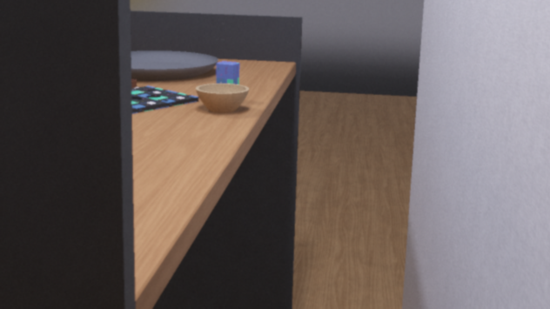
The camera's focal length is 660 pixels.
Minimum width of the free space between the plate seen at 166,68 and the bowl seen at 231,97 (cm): 21
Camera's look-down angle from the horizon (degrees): 16
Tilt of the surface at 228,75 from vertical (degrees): 0
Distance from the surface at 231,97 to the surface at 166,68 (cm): 43
